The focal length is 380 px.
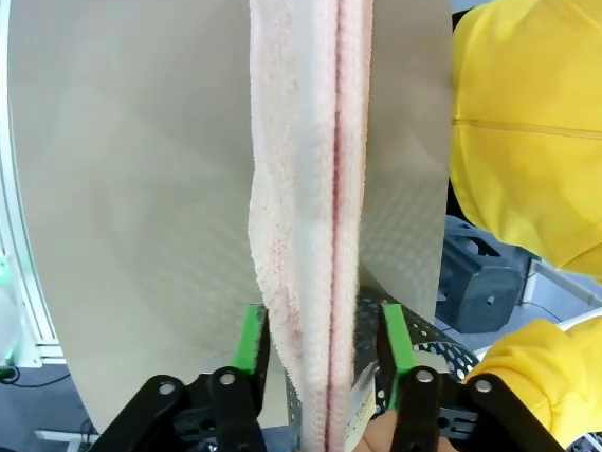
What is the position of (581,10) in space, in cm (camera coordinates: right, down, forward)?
(28.4, -22.2, 26.7)

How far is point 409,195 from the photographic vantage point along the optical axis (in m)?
0.520

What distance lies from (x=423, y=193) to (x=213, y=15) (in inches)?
14.48

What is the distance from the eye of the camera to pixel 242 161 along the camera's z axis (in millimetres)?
462

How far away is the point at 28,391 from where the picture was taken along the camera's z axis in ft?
4.913

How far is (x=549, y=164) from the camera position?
0.352 m

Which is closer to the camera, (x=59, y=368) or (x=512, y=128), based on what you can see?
(x=512, y=128)

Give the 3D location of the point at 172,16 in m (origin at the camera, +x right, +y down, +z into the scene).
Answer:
(-0.154, -0.250, 0.393)

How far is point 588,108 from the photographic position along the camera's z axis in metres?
0.286

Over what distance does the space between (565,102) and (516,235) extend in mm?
229

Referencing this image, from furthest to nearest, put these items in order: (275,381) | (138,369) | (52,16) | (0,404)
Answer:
(0,404) > (275,381) > (138,369) > (52,16)

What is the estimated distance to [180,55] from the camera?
410 millimetres

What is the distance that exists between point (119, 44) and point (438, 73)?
418 millimetres

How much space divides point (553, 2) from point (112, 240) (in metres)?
0.604

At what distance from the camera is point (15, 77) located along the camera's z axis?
0.367 meters

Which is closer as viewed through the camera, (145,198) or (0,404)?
(145,198)

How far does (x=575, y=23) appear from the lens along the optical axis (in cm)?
27.8

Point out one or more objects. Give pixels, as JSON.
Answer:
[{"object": "cloth", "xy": [310, 158]}]
